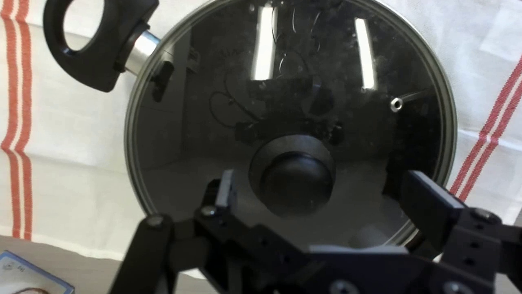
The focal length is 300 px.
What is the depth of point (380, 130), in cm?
20.2
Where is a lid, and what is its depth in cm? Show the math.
Location: (294, 94)
Opposite edges: (127, 124), (455, 124)
Size in pixels = 455 − 127 = 328 px
Real size ≈ 23.1 cm
Distance from the camera = focal length × real size / size in pixels = 300 × 23.1 / 328 = 21.1 cm
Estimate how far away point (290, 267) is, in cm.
8.2
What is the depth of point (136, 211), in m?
0.377
